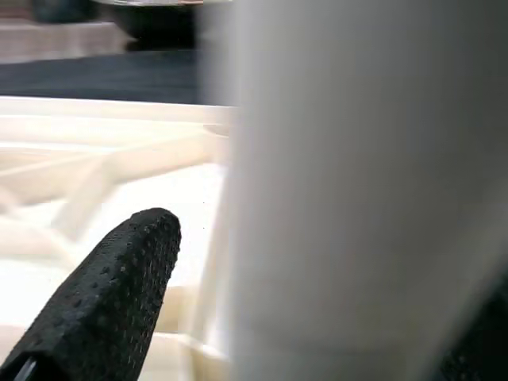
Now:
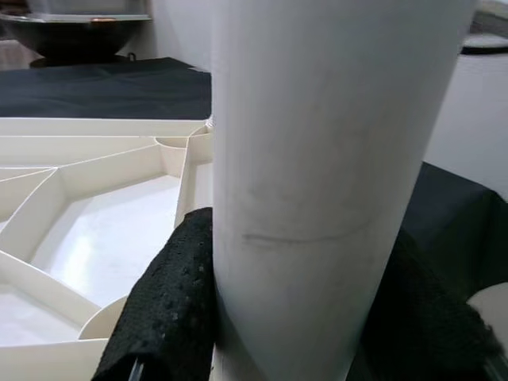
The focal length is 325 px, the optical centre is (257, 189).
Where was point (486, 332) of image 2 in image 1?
out of view
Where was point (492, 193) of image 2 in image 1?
out of view
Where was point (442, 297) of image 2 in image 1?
out of view
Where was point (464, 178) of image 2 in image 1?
out of view
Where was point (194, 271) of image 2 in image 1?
on the gripper
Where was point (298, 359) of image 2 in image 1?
out of view
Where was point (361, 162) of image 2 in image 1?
out of view
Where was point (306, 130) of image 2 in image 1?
out of view
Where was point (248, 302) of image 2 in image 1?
out of view
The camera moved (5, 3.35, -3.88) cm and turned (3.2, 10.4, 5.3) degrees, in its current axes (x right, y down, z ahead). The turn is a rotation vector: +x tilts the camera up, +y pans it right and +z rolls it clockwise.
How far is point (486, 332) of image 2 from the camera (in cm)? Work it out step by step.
Same point in image 1: out of view, so can't triangulate
Depth by eye ≈ 5.5 cm
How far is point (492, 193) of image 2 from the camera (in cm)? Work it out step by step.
Same point in image 1: out of view, so can't triangulate
Depth by eye ≈ 38.5 cm
